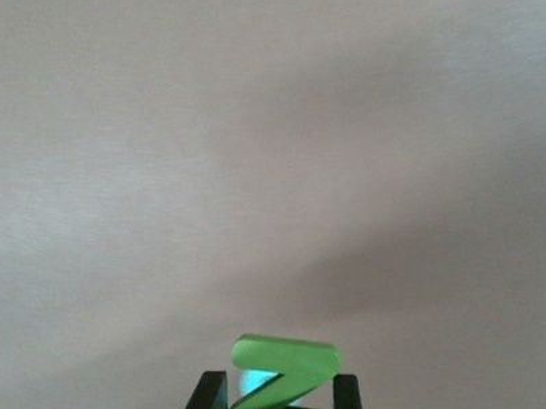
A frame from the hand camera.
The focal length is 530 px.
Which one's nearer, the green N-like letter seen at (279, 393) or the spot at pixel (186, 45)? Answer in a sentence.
I'd say the green N-like letter seen at (279, 393).
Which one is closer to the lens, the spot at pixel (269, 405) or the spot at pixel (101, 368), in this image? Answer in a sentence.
Pretty sure it's the spot at pixel (269, 405).
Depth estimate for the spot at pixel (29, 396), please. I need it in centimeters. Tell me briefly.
Somewhere near 23.7 centimeters.
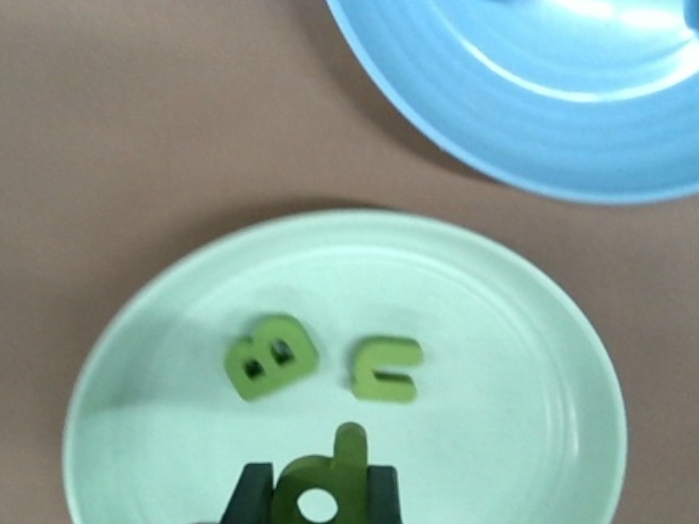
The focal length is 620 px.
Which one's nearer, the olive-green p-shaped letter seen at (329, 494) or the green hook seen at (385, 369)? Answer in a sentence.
I'd say the olive-green p-shaped letter.
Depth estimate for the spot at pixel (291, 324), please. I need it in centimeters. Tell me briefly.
Somewhere near 20.9 centimeters.
